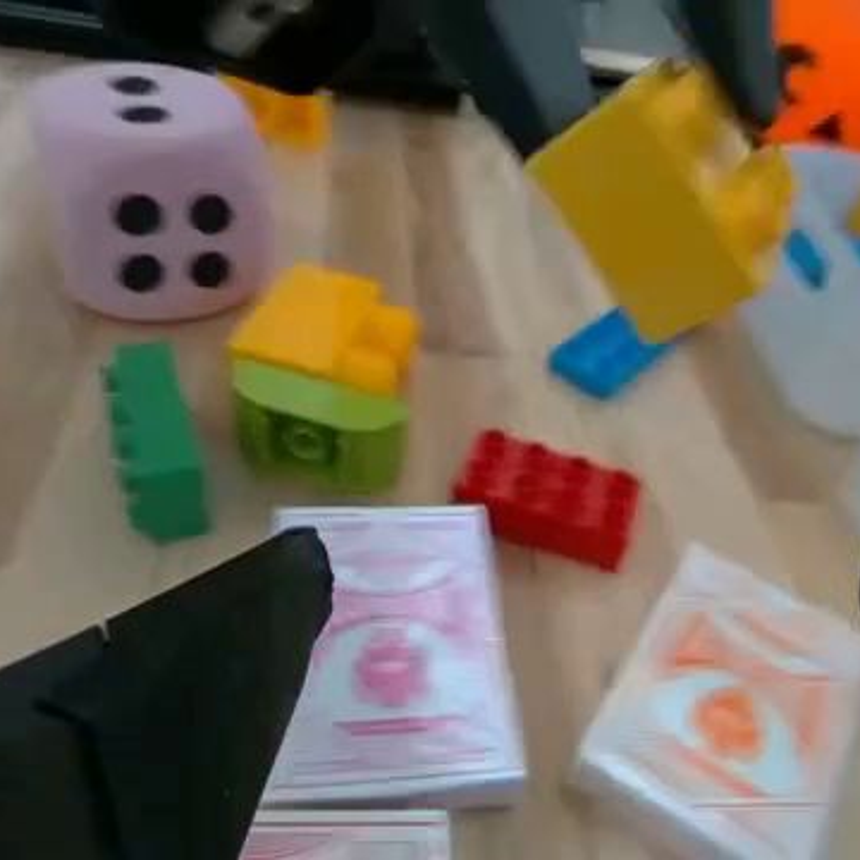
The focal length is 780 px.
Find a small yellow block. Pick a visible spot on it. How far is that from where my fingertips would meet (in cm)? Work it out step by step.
Where the fingertips would meet: at (600, 565), depth: about 10.9 cm
Small yellow block: at (318, 330), depth: about 28.9 cm
Ahead = object depth - fingertip depth = 28.9 - 10.9 = 18.0 cm
Right of the fingertips: about -8.7 cm
Down from the fingertips: about -5.6 cm
Straight-line distance = sqrt(ahead^2 + right^2 + down^2) = sqrt(18.0^2 + (-8.7)^2 + (-5.6)^2) = 20.8 cm
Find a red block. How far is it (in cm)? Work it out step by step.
Location: (557, 500)
Edges: (462, 472), (631, 526)
Size in the image = sqrt((631 - 462)^2 + (526 - 472)^2) = 177 px
Real size: about 6.1 cm
Distance = focal length * real size / size in the image = 780 * 6.1 / 177 = 26.9 cm
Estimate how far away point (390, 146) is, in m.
0.489
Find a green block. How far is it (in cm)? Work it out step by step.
Location: (154, 440)
Edges: (113, 450), (195, 433)
Size in the image = sqrt((195 - 113)^2 + (450 - 433)^2) = 84 px
Real size: about 2.5 cm
Distance = focal length * real size / size in the image = 780 * 2.5 / 84 = 23.2 cm
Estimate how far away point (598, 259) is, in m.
0.114
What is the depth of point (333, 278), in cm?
31.4
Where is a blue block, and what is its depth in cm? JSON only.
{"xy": [600, 359], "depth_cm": 35.0}
